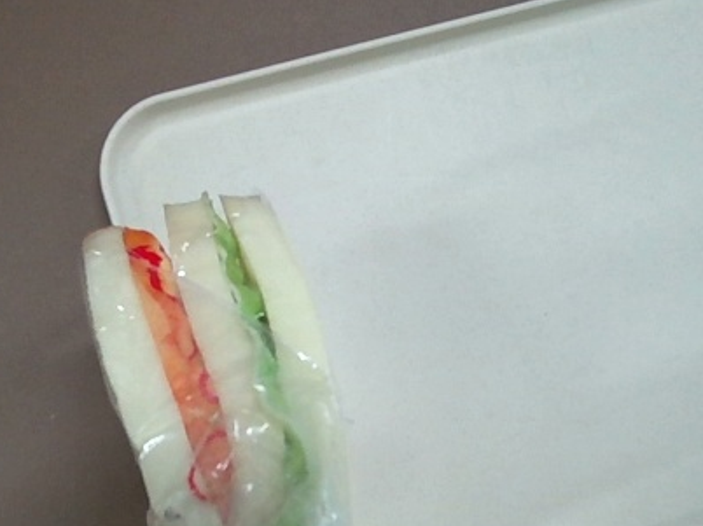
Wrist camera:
If I drew a straight line from the surface at [598, 303] to the surface at [665, 198], how long would it be?

6.0 cm

What is the distance between the camera and the surface at [408, 502]?

29.4 cm

Find which of the surface at [298, 276] and the surface at [455, 436] lies farther from the camera.

the surface at [455, 436]

What's the z-distance of the surface at [665, 198] from the camera?

33.1 cm

How far from the camera would you say the surface at [656, 240] is?

32.8 cm

So how far away from us is the surface at [598, 303] in this picture?

32.0 cm

how far away is the surface at [539, 95] from the camera in this shot

32.7 cm

Distance, the surface at [656, 240] to the surface at [408, 502]?

16.9 cm

